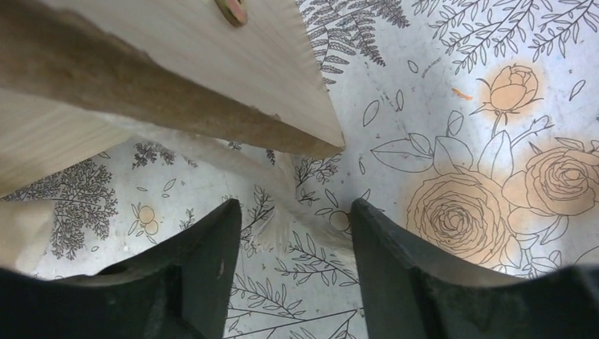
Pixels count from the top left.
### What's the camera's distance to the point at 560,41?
13.2cm

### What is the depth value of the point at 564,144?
13.1cm

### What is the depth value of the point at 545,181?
13.3cm

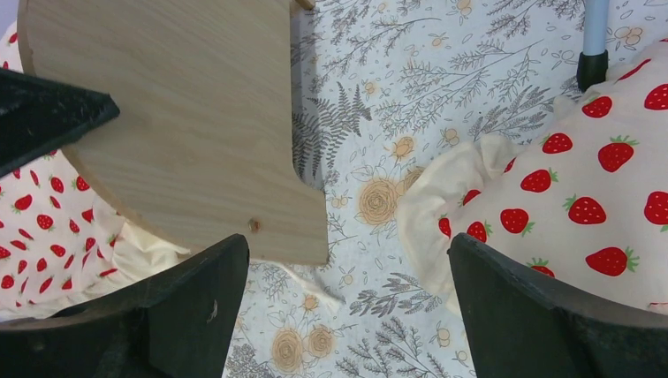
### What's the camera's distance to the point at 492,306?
10.2cm

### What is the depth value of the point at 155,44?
25.7cm

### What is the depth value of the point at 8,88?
18.3cm

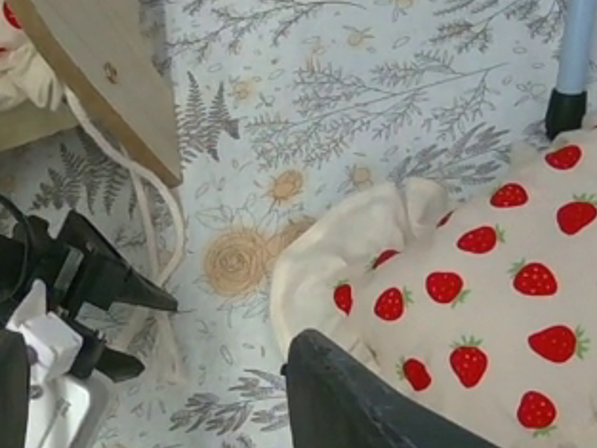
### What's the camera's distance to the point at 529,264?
38.3cm

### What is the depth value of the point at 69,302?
34.6cm

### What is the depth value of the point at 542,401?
37.1cm

